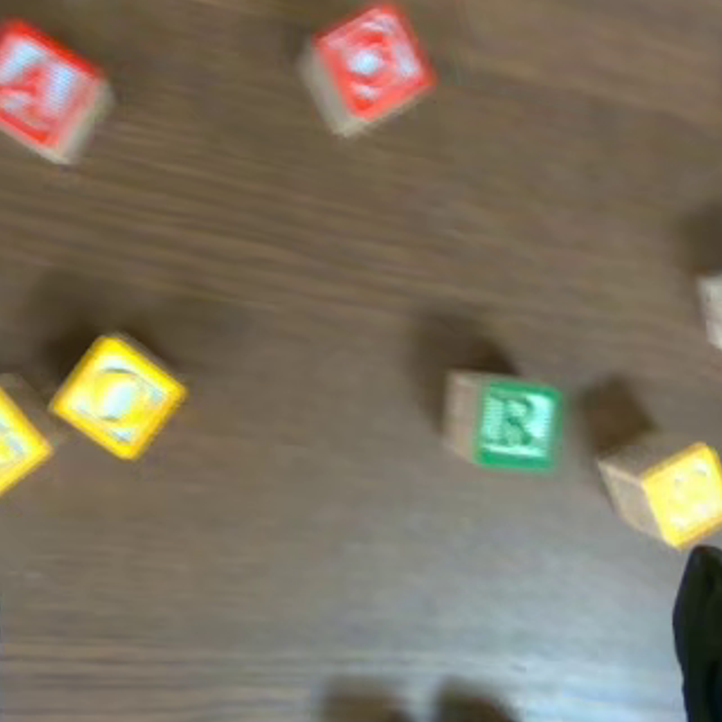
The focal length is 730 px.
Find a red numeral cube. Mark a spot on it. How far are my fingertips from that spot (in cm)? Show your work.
Where the fingertips would meet: at (304, 606), depth ≈ 9.5 cm
Red numeral cube: at (37, 91), depth ≈ 22.7 cm
Forward = object depth − fingertip depth = 22.7 − 9.5 = 13.2 cm
Right of the fingertips ≈ -8.5 cm
Down from the fingertips ≈ -11.4 cm
Total distance = √(forward² + right² + down²) = √(13.2² + (-8.5)² + (-11.4)²) = 19.4 cm
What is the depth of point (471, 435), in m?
0.266
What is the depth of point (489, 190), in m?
0.287
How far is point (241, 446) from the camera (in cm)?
27.8
